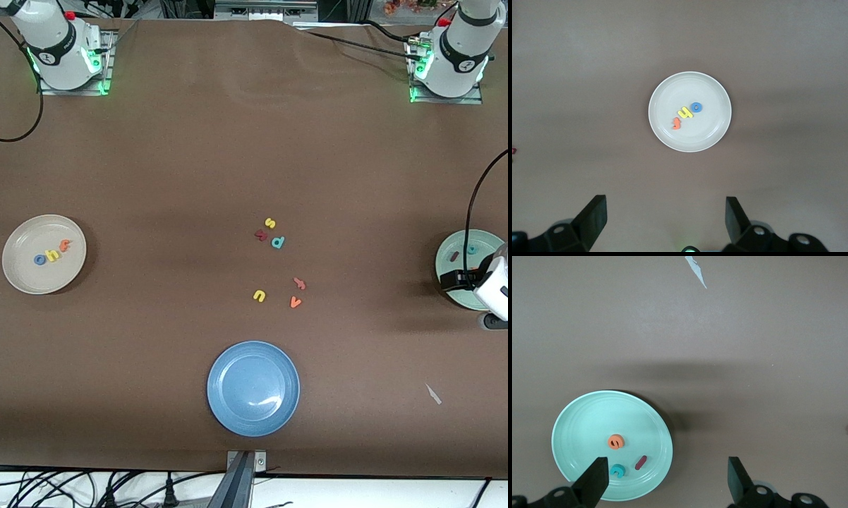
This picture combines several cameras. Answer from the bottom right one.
(1) Do I correct left or right to get aligned with the green plate at x=575, y=424?
Solution: Left, as far as I can tell.
(2) How far past the fingertips, in the pointing direction, is the green plate at x=575, y=424? Give it in inches.
Solution: 6.8 inches.
